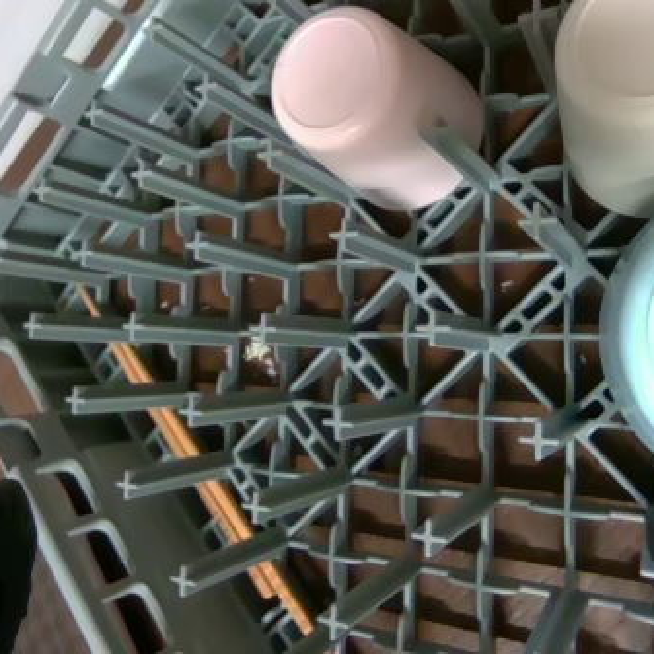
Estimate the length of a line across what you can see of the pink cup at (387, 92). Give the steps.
Real size ≈ 6.3 cm
Endpoints: (329, 169), (423, 45)
Apparent size = √((423 − 329)² + (169 − 45)²) = 156 px
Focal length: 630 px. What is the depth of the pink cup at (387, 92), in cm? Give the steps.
Distance = focal length × real size ÷ apparent size = 630 × 6.3 ÷ 156 = 25.4 cm
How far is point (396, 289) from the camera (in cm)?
32.4
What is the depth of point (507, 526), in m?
0.296
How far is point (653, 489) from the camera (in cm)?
26.3
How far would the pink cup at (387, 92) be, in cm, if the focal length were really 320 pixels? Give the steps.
Distance = focal length × real size ÷ apparent size = 320 × 6.3 ÷ 156 = 12.9 cm
